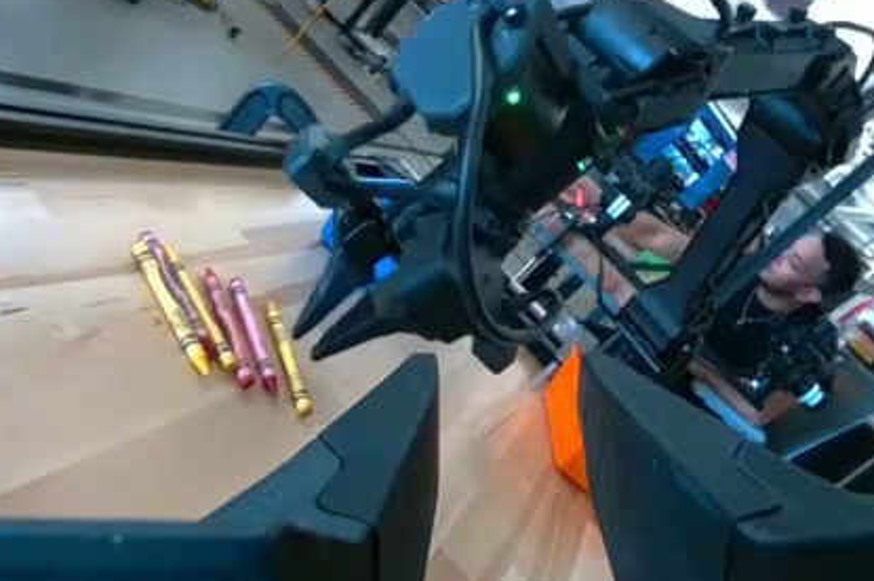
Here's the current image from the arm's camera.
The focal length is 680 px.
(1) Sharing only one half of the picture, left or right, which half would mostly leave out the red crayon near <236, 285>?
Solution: Right.
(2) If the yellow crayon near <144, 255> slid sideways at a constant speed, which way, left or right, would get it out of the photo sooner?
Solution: Left.
